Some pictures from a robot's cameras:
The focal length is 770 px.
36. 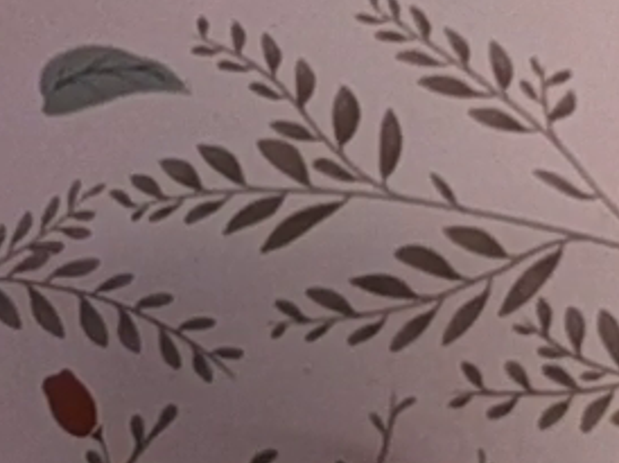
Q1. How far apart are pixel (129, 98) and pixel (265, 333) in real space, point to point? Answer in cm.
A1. 4.1 centimetres

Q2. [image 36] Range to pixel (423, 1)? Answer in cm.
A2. 11.4 centimetres

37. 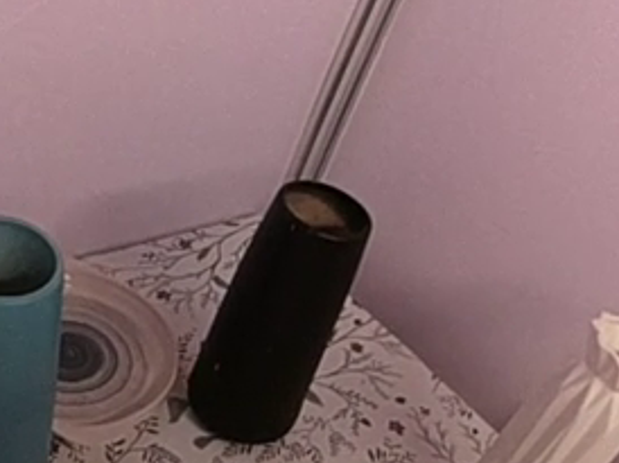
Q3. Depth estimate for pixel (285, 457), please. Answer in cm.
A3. 62.3 centimetres

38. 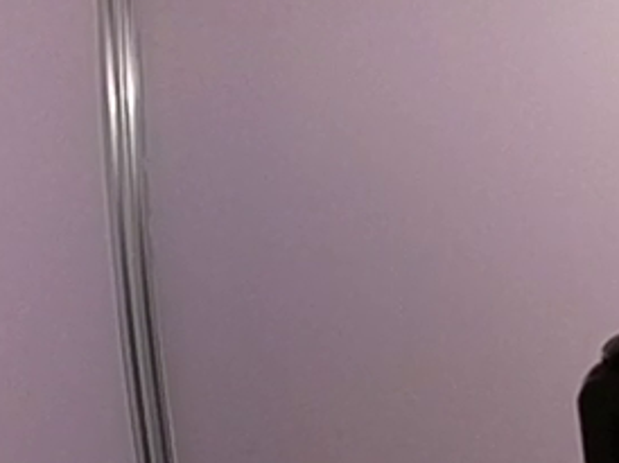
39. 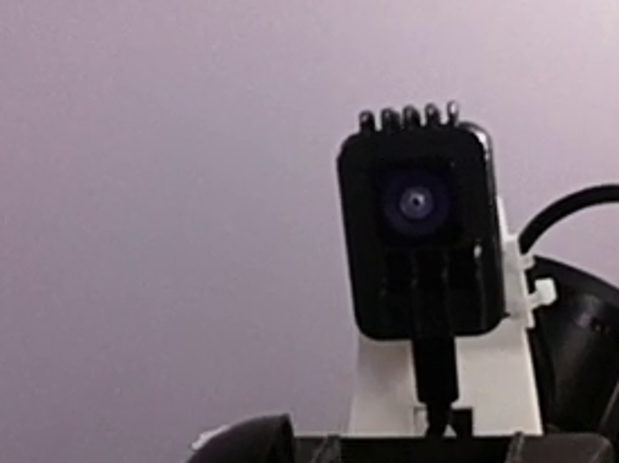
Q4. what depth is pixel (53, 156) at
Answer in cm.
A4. 75.0 centimetres

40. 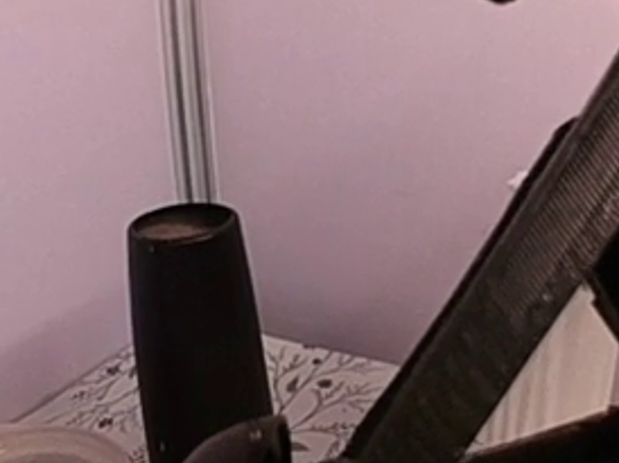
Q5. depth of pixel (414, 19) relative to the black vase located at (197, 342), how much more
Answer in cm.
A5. 19.2 centimetres

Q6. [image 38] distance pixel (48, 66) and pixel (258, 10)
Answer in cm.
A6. 21.8 centimetres

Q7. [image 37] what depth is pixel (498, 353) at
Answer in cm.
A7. 79.0 centimetres

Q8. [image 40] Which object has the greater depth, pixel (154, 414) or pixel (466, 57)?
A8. pixel (466, 57)

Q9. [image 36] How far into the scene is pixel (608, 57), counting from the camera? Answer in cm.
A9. 11.0 centimetres

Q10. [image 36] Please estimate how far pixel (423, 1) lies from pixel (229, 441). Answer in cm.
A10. 7.1 centimetres

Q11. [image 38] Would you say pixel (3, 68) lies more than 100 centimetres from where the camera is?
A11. nope

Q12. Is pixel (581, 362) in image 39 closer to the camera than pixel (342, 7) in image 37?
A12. yep

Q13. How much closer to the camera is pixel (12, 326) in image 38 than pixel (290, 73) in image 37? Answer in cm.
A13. 10.6 centimetres

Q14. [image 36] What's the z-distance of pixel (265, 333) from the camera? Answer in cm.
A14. 10.2 centimetres

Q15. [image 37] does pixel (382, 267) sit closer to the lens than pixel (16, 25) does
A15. nope

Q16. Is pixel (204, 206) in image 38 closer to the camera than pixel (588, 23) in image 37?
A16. nope

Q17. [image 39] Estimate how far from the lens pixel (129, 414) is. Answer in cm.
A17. 76.7 centimetres

